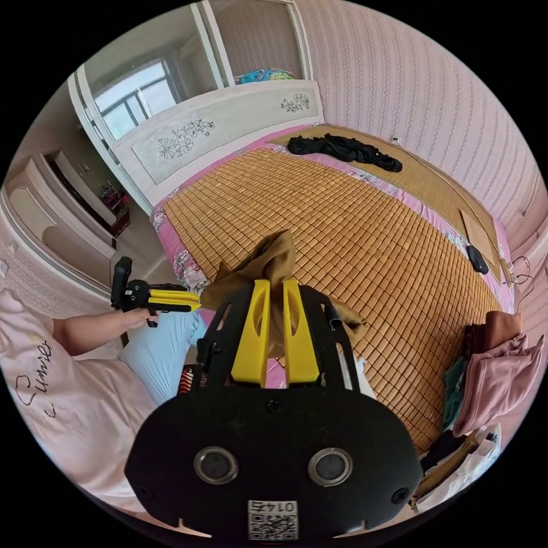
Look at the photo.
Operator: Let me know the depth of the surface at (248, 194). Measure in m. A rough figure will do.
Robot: In this image, the depth of the surface at (248, 194) is roughly 0.67m.
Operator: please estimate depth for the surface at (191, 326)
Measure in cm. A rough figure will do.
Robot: The surface at (191, 326) sits 49cm from the camera.
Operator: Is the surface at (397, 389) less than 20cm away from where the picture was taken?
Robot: No
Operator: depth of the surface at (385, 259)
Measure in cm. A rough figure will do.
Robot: The surface at (385, 259) has a depth from the camera of 44cm.
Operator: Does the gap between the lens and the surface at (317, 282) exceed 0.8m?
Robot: No
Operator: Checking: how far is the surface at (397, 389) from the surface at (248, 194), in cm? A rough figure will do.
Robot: The surface at (248, 194) lies at a distance from the surface at (397, 389) of about 89cm.
